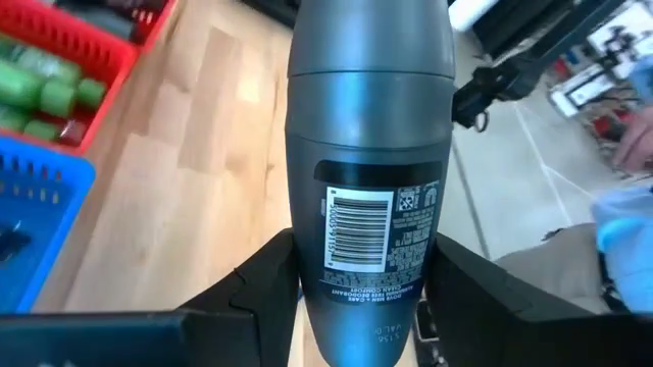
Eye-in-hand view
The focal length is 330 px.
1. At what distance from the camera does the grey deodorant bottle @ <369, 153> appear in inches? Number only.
2.9
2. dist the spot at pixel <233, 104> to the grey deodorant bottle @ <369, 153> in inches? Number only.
13.3
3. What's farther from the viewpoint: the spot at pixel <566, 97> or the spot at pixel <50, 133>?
spot at pixel <566, 97>
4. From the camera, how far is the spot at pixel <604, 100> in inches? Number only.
182.4
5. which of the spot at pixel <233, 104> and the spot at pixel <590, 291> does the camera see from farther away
spot at pixel <590, 291>
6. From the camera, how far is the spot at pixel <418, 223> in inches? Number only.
3.2
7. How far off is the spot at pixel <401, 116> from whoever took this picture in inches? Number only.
2.8
